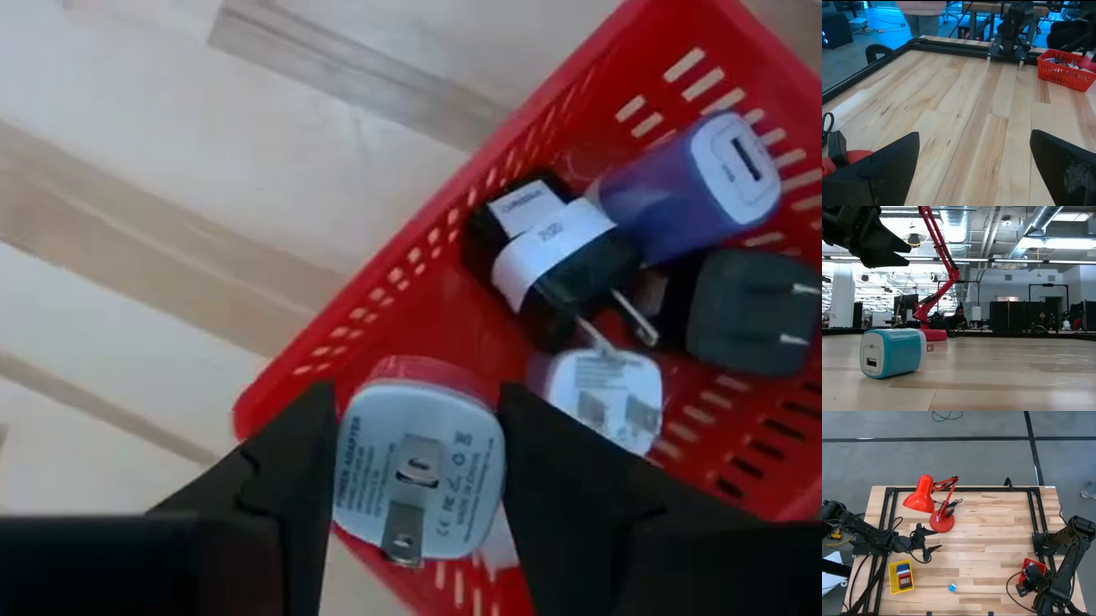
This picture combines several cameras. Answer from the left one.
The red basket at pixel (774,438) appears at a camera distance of 0.152 m.
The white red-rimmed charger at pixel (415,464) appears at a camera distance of 0.093 m.
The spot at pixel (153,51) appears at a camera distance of 0.181 m.
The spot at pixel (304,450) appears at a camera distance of 0.074 m.
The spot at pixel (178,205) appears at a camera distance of 0.183 m.
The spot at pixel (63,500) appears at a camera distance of 0.184 m.
